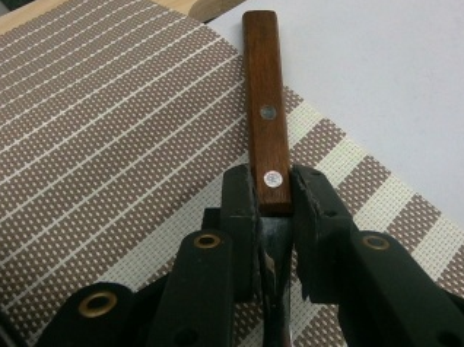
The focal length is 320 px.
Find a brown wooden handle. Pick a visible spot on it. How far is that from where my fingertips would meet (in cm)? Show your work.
Where the fingertips would meet: pixel (270, 193), depth ≈ 11.4 cm
Brown wooden handle: pixel (261, 44), depth ≈ 11.5 cm
Ahead = object depth - fingertip depth = 11.5 - 11.4 = 0.1 cm
Right of the fingertips ≈ -0.3 cm
Down from the fingertips ≈ -5.4 cm
Distance = √(ahead² + right² + down²) = √(0.1² + (-0.3)² + (-5.4)²) = 5.4 cm
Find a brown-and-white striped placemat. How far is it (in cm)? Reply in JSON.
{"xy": [89, 124], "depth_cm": 12.5}
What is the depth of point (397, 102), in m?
0.139
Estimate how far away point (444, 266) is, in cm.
11.0
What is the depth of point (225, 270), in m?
0.061
